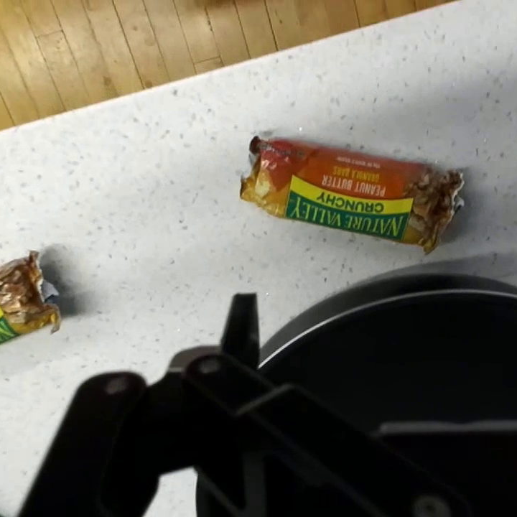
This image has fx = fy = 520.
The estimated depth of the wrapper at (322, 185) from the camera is 27.6 centimetres.
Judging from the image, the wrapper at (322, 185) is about 11.2 centimetres long.
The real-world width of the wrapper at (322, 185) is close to 4.1 centimetres.
